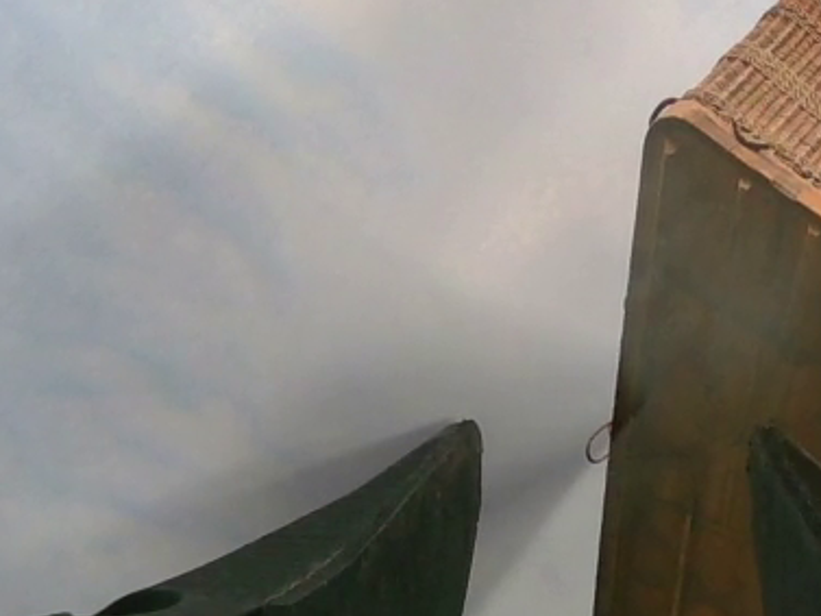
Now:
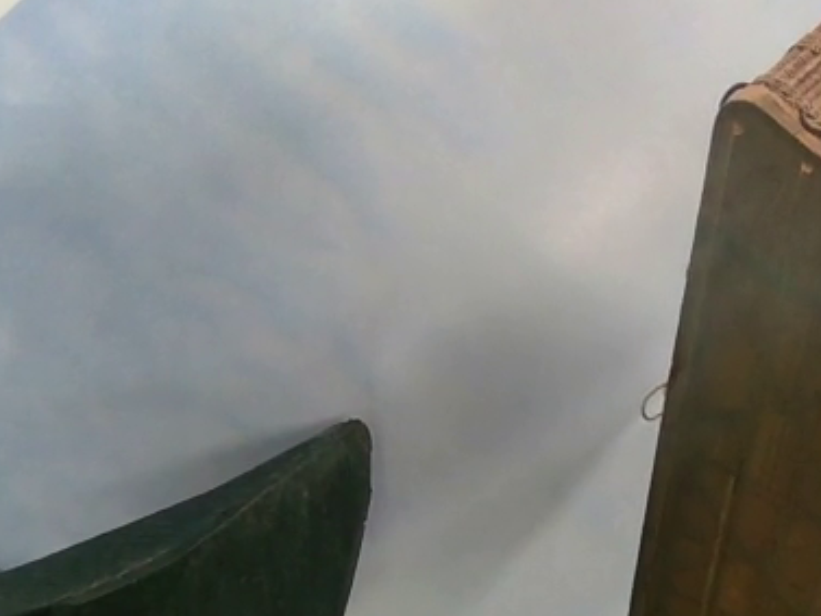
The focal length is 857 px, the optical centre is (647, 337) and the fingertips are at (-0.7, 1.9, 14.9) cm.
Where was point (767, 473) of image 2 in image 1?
[725, 509]
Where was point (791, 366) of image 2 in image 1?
[743, 394]
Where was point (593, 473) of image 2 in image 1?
[542, 527]
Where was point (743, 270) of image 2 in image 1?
[685, 298]
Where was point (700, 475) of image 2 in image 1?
[653, 517]
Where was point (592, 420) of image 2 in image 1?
[535, 469]
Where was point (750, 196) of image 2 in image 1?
[687, 218]
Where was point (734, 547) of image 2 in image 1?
[696, 589]
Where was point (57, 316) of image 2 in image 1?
out of view
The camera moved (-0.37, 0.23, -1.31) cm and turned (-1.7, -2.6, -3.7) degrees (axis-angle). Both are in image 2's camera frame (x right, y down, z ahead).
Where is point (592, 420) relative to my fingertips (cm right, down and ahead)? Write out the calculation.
Match in image 1: (535, 469)
Lens distortion: small
Without the rotation = (535, 469) rotated by (1.7, 2.6, 3.7) degrees = (567, 436)
Parallax in x = 567 - 592 = -25 px
Pixels from centre = 567 - 647 = -80 px
Depth = (focal length * move right - pixels from centre * move ahead) / parallax = (857 * (-0.37) - (-80) * (-1.31)) / (-25) = (-317.09 - 104.8) / (-25) = -421.89 / (-25) = 16.9 cm
Right of the camera = (x - centre x) * depth / focal length = (592 - 647) * 16.9 / 857 = -1.1 cm
Down from the camera = (y - centre y) * depth / focal length = (420 - 337) * 16.9 / 857 = 1.6 cm
From the fingertips = (right, down, depth) - fingertips = (-1.1, 1.6, 16.9) - (-0.7, 1.9, 14.9) = (-0.4, -0.3, 2.0) cm
Between the fingers? maybe
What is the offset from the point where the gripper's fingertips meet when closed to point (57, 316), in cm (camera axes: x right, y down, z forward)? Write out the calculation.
Match in image 1: out of view, so can't triangulate
Estimated depth: about 13.1 cm
Right of the camera: about -9.2 cm
Down from the camera: about -0.3 cm
From the fingertips = (right, down, depth) - fingertips = (-9.2, -0.3, 13.1) - (-0.7, 1.9, 14.9) = (-8.5, -2.2, -1.8) cm
Between the fingers? no
